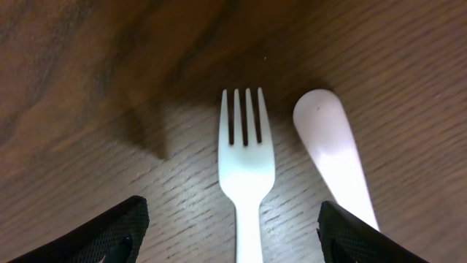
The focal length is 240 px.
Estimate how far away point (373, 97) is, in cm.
10.5
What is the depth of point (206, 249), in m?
0.132
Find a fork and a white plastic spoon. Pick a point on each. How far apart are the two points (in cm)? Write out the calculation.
Fork: pixel (246, 167), depth ≈ 10.9 cm
White plastic spoon: pixel (319, 117), depth ≈ 10.1 cm
Difference across the image ≈ 3.8 cm
Depth difference = 10.9 - 10.1 = 0.8 cm
Distance = √(difference across the image² + depth difference²) = √(3.8² + 0.8²) = 3.9 cm
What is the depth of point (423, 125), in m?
0.110
